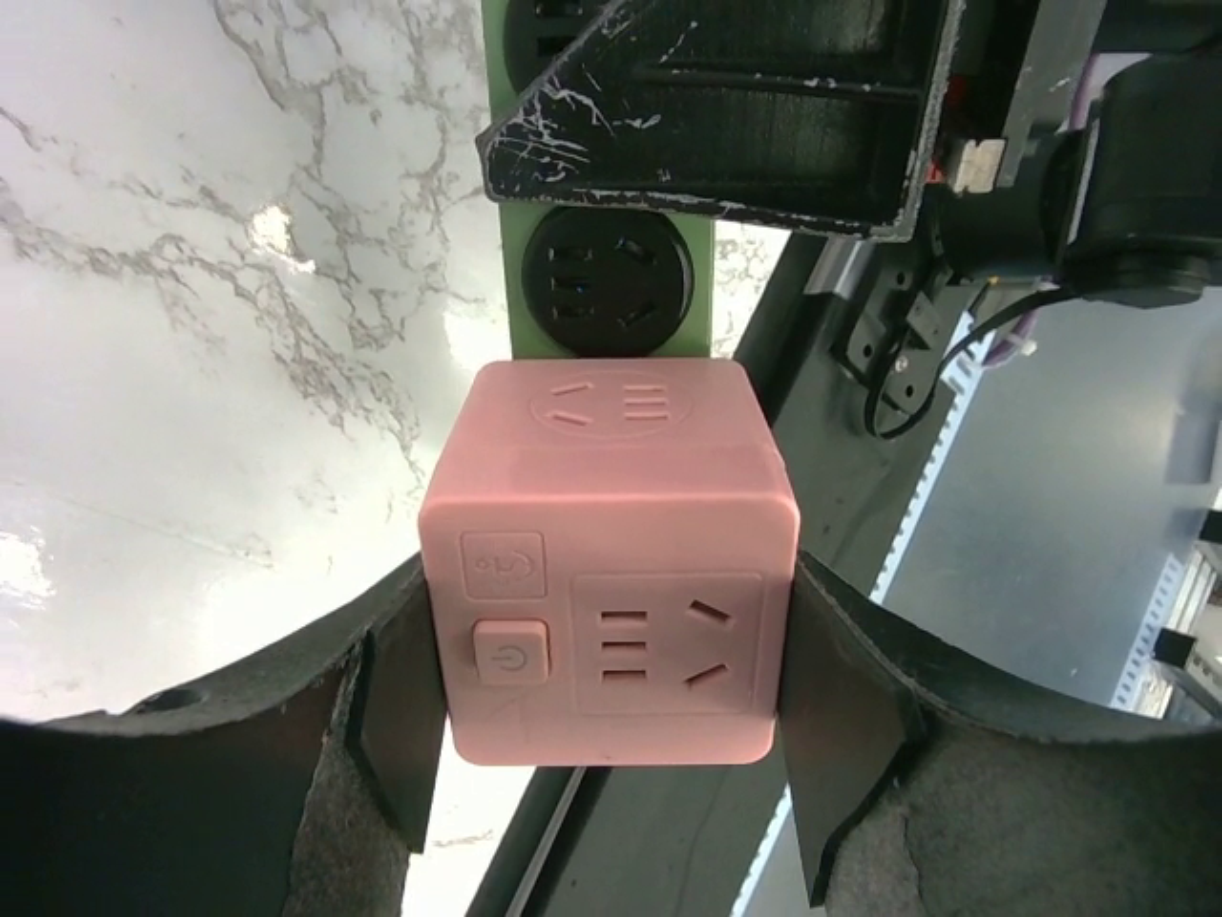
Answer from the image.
**Question:** If the fingers spread to 3cm, is the pink plug seen at x=608, y=516 too wide for them? (Y/N)
**Answer:** Y

**Question:** the move from the green power strip seen at x=531, y=342 to the pink plug seen at x=608, y=516 in camera left/right, up/down, forward/back? I need it in centimeters.
**Answer:** right by 1.8, down by 3.5, back by 5.5

